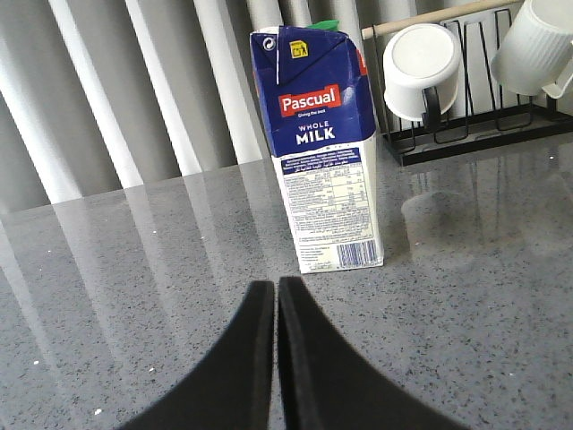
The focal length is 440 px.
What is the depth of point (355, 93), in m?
0.326
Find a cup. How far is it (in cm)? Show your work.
Location: (423, 54)
Opposite edges: (415, 120), (425, 23)
Size in pixels = √((425 - 415)² + (120 - 23)²) = 98 px
Real size ≈ 11.9 cm
Depth = focal length × real size / size in pixels = 440 × 11.9 / 98 = 53.4 cm
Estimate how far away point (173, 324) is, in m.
0.361
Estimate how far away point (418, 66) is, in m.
0.520
